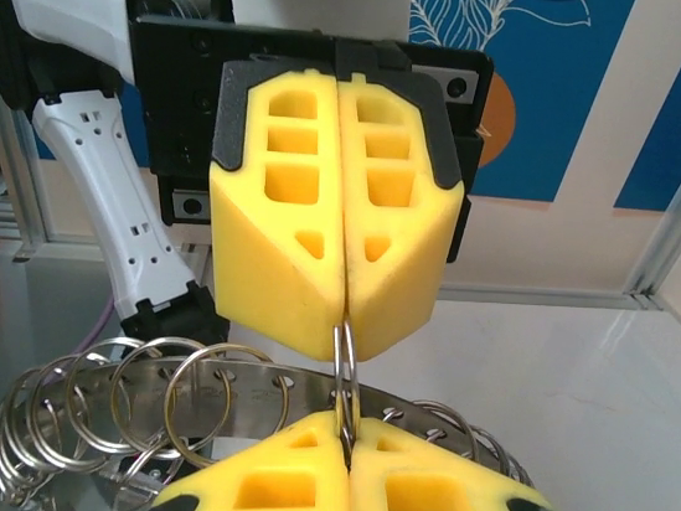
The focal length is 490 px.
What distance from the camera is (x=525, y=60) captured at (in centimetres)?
65.2

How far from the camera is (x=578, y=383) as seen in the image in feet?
2.045

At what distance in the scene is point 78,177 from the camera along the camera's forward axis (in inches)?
16.26

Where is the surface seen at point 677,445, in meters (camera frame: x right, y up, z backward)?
(0.396, -0.224, -0.557)

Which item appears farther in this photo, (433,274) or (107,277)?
(107,277)

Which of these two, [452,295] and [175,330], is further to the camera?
[452,295]

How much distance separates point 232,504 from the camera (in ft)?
0.203

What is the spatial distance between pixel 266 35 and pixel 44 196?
2.292ft

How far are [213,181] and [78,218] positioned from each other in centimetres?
73.0

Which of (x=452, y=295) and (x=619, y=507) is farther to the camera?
(x=452, y=295)

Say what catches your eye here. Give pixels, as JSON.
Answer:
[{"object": "keyring", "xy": [349, 378]}]

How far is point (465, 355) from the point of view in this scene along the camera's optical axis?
2.110ft

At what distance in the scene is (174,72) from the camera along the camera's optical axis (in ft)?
0.425

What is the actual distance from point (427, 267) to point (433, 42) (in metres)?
0.611

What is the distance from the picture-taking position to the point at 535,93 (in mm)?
680

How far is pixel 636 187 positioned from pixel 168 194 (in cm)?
82.7

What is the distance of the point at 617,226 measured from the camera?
0.822 metres

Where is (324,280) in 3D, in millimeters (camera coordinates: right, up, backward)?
(-3, -4, -80)
